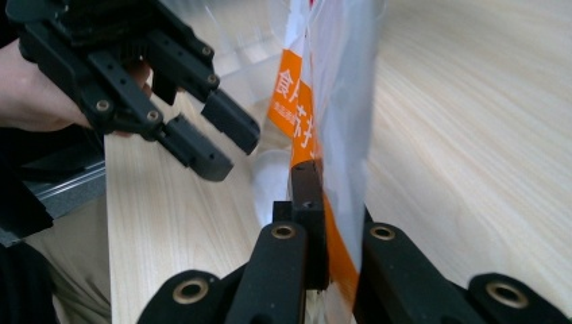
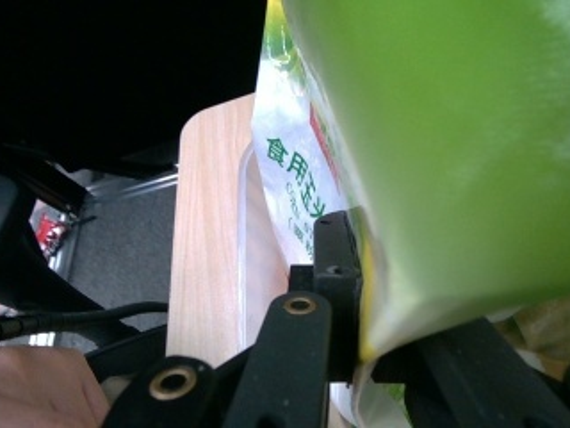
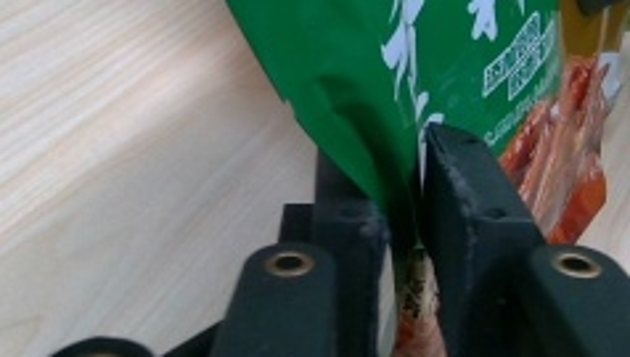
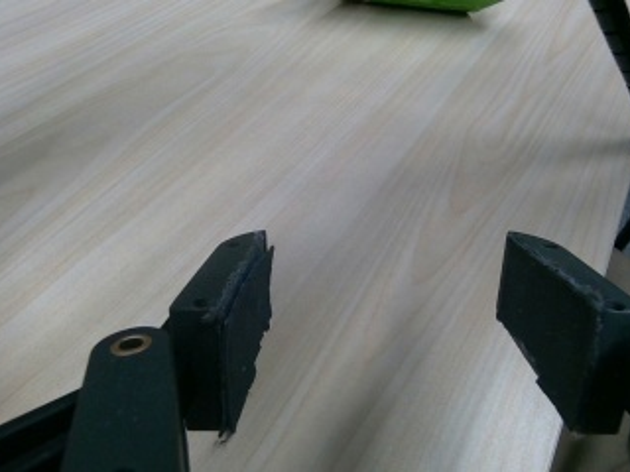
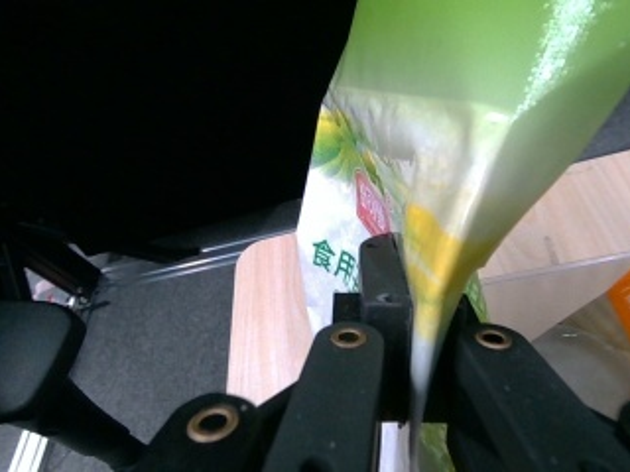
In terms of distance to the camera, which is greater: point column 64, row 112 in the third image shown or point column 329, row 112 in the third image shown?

point column 64, row 112 in the third image shown

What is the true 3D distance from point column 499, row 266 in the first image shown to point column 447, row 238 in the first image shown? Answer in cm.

3.2

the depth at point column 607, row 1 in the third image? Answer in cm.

13.5

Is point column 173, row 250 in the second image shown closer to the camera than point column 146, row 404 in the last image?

Yes

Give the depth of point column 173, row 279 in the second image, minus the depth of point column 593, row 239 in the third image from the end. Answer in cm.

5.3

